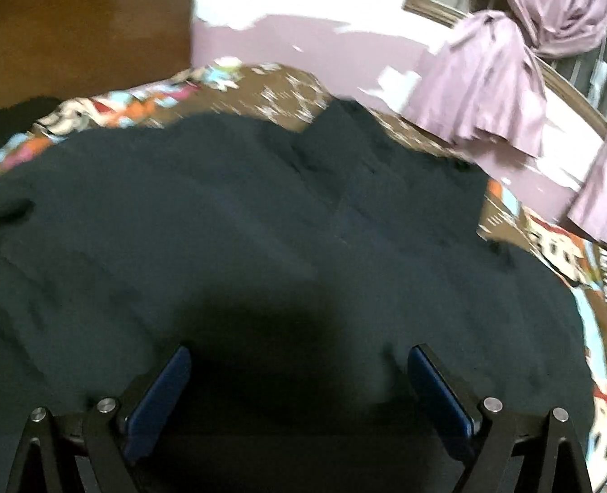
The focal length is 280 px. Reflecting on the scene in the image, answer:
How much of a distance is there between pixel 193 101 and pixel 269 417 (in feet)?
2.169

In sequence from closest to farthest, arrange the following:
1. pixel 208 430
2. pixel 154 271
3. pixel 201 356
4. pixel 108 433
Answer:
pixel 108 433
pixel 208 430
pixel 201 356
pixel 154 271

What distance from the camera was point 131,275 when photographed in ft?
0.424

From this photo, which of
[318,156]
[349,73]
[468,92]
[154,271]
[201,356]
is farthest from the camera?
[349,73]

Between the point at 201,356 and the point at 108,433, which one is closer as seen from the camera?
the point at 108,433

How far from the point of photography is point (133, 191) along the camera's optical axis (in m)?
0.173

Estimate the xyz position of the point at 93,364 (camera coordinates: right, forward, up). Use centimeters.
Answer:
(-9.5, 8.9, -5.1)

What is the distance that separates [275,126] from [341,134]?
76mm

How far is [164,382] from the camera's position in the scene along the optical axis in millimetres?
78

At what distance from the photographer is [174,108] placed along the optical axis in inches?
20.81

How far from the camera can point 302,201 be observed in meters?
0.229

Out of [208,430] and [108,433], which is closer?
[108,433]

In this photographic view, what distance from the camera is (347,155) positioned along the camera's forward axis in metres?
0.266

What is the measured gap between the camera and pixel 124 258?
135 mm

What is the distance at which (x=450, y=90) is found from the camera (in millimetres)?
690

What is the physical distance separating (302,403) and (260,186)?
16.9cm

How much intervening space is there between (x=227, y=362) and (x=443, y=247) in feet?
0.673

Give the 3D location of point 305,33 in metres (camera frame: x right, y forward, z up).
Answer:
(0.010, 0.818, 0.811)

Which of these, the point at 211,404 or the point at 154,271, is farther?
the point at 154,271

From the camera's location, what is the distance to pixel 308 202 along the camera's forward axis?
23.2 cm

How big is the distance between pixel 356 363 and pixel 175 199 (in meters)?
0.158

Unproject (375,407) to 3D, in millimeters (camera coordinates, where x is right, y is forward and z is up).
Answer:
(32, 104, -71)

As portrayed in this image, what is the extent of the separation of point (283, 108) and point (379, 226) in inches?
17.86
